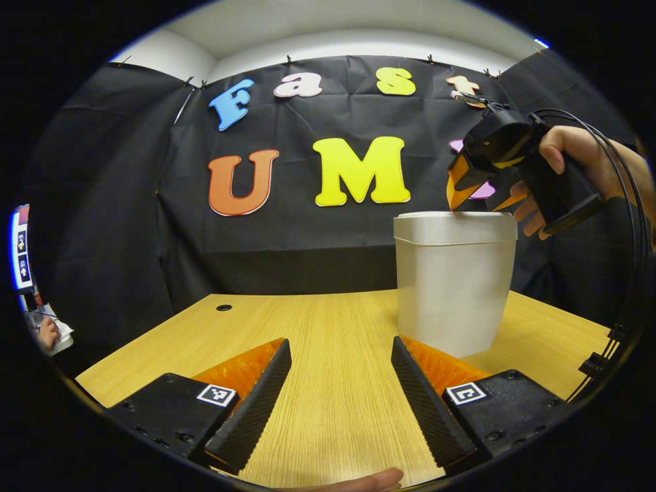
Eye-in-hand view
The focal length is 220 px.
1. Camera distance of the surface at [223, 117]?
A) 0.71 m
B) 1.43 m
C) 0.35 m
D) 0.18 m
A
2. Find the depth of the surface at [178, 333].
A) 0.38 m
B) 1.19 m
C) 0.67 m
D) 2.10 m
A
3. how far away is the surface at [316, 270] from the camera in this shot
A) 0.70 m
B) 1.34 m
A
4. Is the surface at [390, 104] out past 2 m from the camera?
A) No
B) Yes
A
